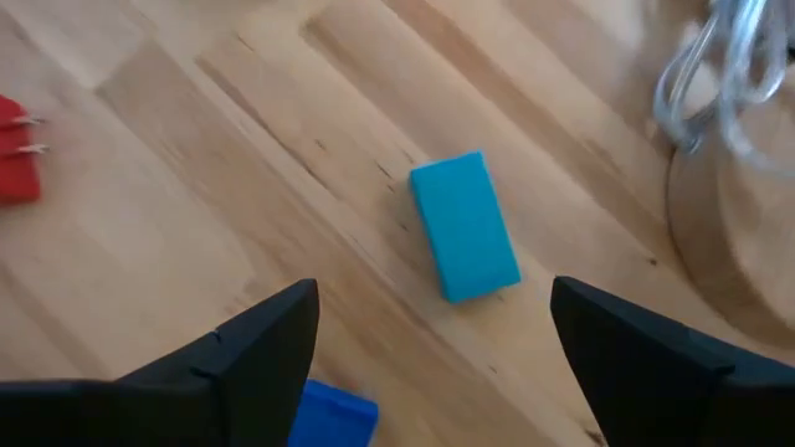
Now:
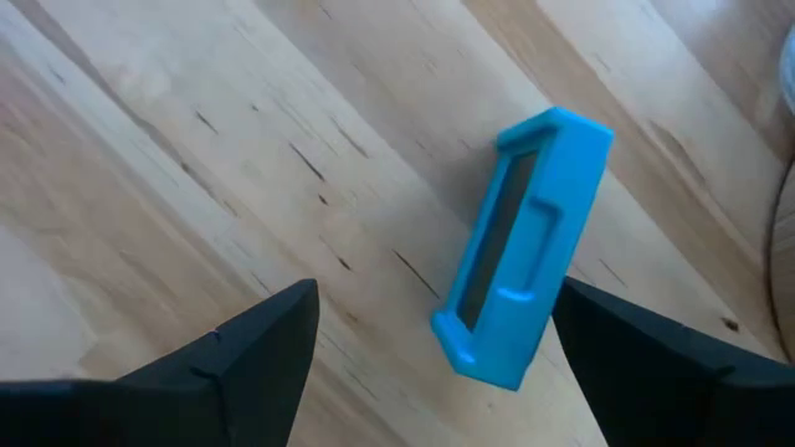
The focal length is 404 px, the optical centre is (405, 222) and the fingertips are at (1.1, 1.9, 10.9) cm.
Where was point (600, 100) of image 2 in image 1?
[549, 126]
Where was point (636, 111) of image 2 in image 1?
[574, 133]
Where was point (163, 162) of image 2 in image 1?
[298, 169]
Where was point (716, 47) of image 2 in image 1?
[617, 97]
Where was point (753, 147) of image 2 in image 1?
[646, 150]
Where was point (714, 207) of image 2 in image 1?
[630, 189]
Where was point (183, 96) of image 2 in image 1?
[309, 132]
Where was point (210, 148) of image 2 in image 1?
[325, 161]
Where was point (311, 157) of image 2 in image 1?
[382, 164]
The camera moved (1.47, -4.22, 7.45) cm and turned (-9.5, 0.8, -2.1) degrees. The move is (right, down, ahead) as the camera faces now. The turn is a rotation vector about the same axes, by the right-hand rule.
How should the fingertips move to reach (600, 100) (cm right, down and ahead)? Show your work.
Match in image 1: (549, 126)
Lens distortion: small
Corrected for the turn = (549, 126) rotated by (9.5, -0.8, 2.1) degrees = (555, 58)
Disparity in x = 555 − 600 = -45 px
Pixels from centre = 555 − 405 = 150 px
Depth = (focal length × move right − pixels from centre × move ahead) / disparity = (404 × 1.47 − 150 × 7.45) / (-45) = (593.88 − 1117.5) / (-45) = -523.62 / (-45) = 11.6 cm
Right of the camera = (x − centre x) × depth / focal length = (600 − 405) × 11.6 / 404 = 5.6 cm
Down from the camera = (y − centre y) × depth / focal length = (100 − 222) × 11.6 / 404 = -3.5 cm
Offset = (right, down, depth) − fingertips = (5.6, -3.5, 11.6) − (1.1, 1.9, 10.9) = (4.5, -5.4, 0.7) cm
If I closed now, would that point be between the fingertips? no
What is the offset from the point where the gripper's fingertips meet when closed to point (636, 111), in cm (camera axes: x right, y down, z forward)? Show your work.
Match in image 1: (574, 133)
Lens distortion: small
Corrected for the turn = (574, 133) rotated by (9.5, -0.8, 2.1) degrees = (580, 67)
Disparity in x = 580 − 636 = -56 px
Pixels from centre = 580 − 405 = 175 px
Depth = (focal length × move right − pixels from centre × move ahead) / disparity = (404 × 1.47 − 175 × 7.45) / (-56) = (593.88 − 1303.75) / (-56) = -709.87 / (-56) = 12.7 cm
Right of the camera = (x − centre x) × depth / focal length = (636 − 405) × 12.7 / 404 = 7.3 cm
Down from the camera = (y − centre y) × depth / focal length = (111 − 222) × 12.7 / 404 = -3.5 cm
Offset = (right, down, depth) − fingertips = (7.3, -3.5, 12.7) − (1.1, 1.9, 10.9) = (6.2, -5.4, 1.8) cm
If I closed now, would that point be between the fingertips? no
